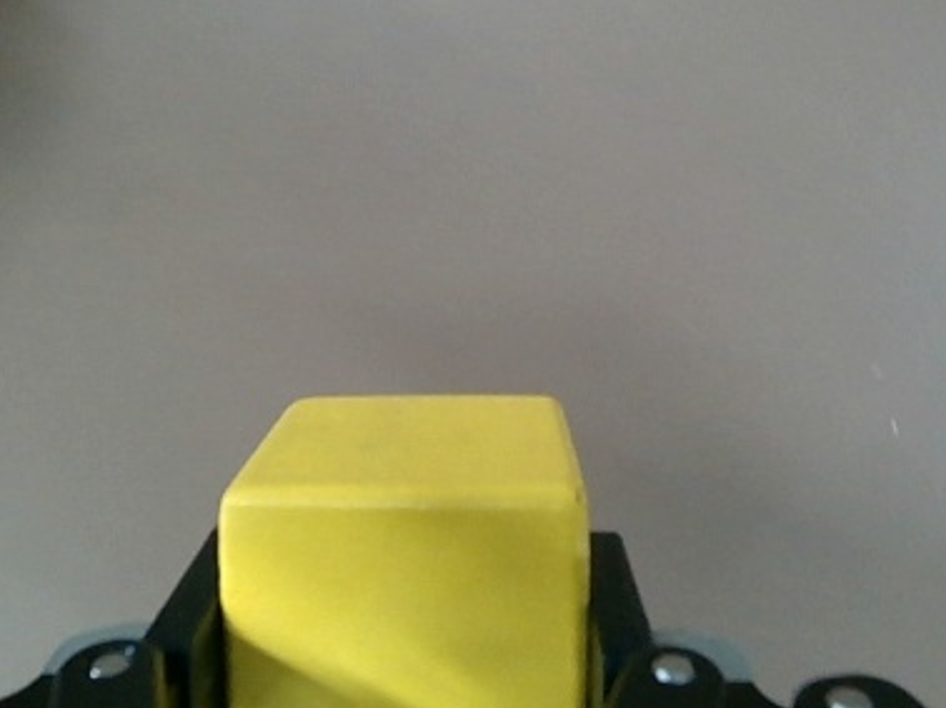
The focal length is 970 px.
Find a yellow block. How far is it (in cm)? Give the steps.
Position in the image: (399, 534)
Opposite edges: (223, 611), (586, 611)
Size in pixels = 586 − 223 = 363 px
Actual size ≈ 5.0 cm
Depth = focal length × actual size ÷ size in pixels = 970 × 5.0 ÷ 363 = 13.4 cm
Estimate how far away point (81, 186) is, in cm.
46.1
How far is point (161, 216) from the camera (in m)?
0.461
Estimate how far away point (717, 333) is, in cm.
45.7
